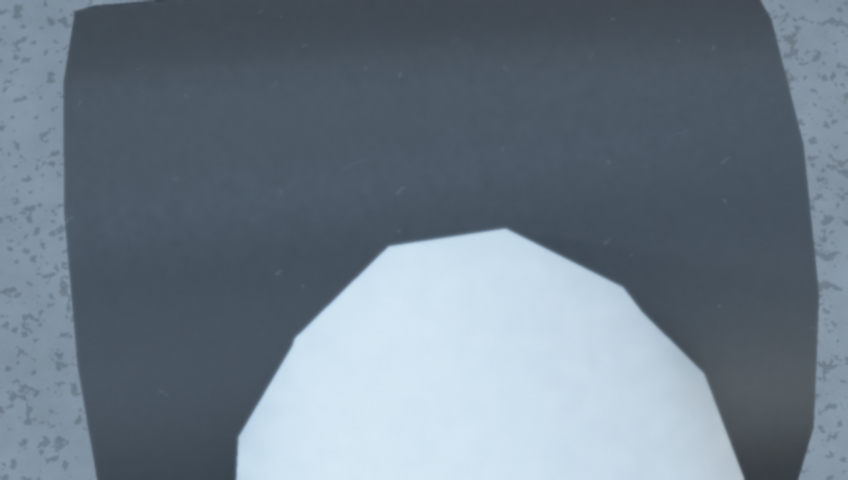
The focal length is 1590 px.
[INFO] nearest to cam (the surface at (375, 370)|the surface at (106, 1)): The surface at (375, 370).
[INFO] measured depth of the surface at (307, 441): 237 mm.
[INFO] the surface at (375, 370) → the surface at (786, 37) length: 679 mm.
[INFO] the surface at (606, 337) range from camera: 243 mm.
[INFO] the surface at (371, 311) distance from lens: 245 mm.
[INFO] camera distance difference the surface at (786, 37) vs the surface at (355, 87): 611 mm.
